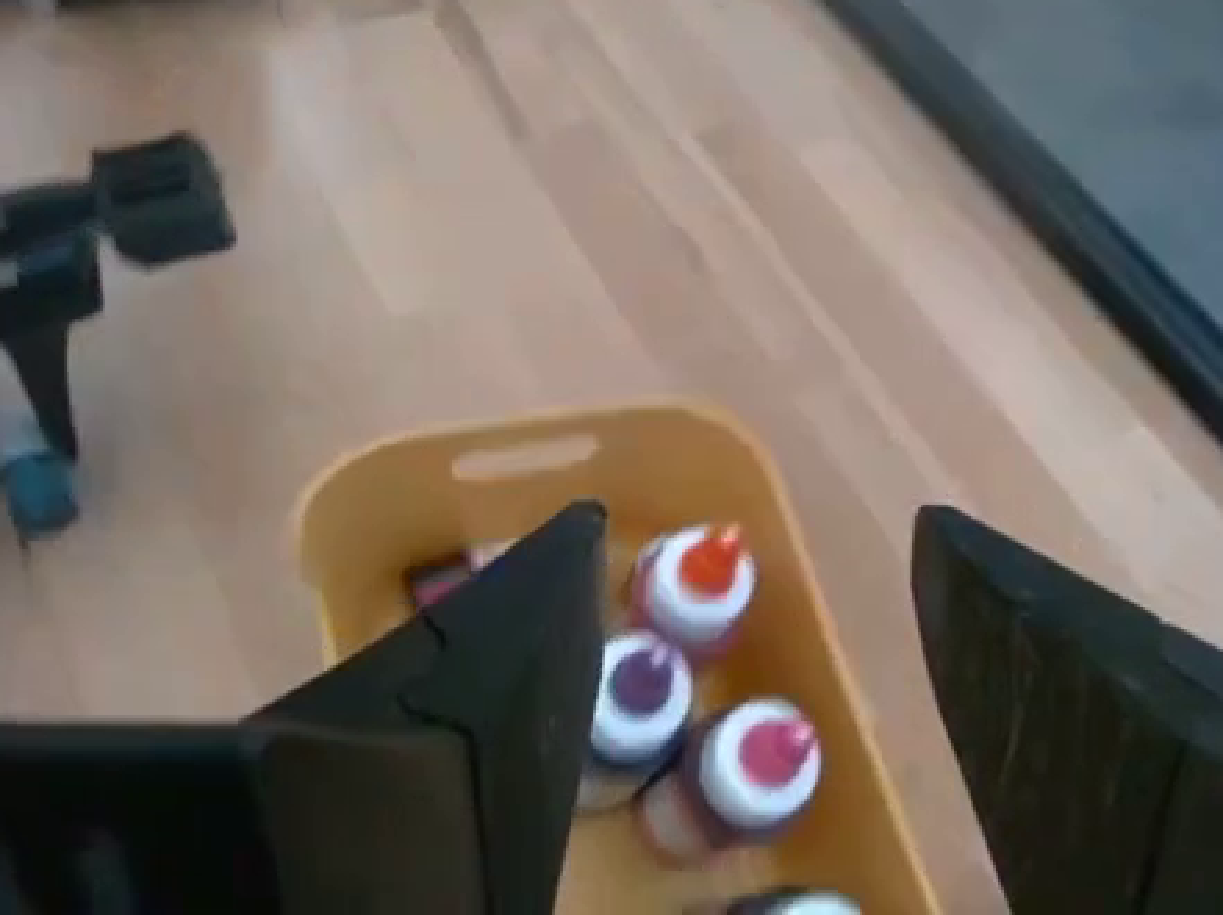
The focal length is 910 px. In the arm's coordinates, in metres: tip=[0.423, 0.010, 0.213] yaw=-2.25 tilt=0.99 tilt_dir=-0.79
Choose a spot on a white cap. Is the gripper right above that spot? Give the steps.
White cap: pixel (752, 802)
Going straight down, the gripper lands at: (597, 872)
Gap right in the picture ≈ 0.029 m
Gap up in the picture ≈ 0.003 m
Picture right, in the arm's axes = (cos(yaw), sin(yaw)) = (cos(-2.25), sin(-2.25)) = (-0.628, -0.778)
Picture up, in the arm's axes = (-sin(yaw), cos(yaw)) = (0.778, -0.628)
Move = gap right · picture right + gap up · picture up = 0.029 · (-0.628, -0.778) + 0.003 · (0.778, -0.628) = (-0.016, -0.024) m
New position = tip + move = (0.423, 0.010) + (-0.016, -0.024) = (0.407, -0.014) m
Length of the move = √((-0.016)² + (-0.024)²) = 0.029 m
Lined up (within 0.02 m)? 0.029 ≥ 0.02, so no
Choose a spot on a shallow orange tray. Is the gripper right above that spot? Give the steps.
Shallow orange tray: pixel (445, 489)
Going straight down, the gripper lands at: (597, 872)
Gap right in the picture ≈ -0.059 m
Gap up in the picture ≈ 0.096 m
Picture right, in the arm's axes = (cos(yaw), sin(yaw)) = (cos(-2.25), sin(-2.25)) = (-0.628, -0.778)
Picture up, in the arm's axes = (-sin(yaw), cos(yaw)) = (0.778, -0.628)
Move = gap right · picture right + gap up · picture up = -0.059 · (-0.628, -0.778) + 0.096 · (0.778, -0.628) = (0.112, -0.014) m
New position = tip + move = (0.423, 0.010) + (0.112, -0.014) = (0.535, -0.004) m
Length of the move = √(0.112² + (-0.014)²) = 0.113 m
Lined up (within 0.02 m)? 0.113 ≥ 0.02, so no
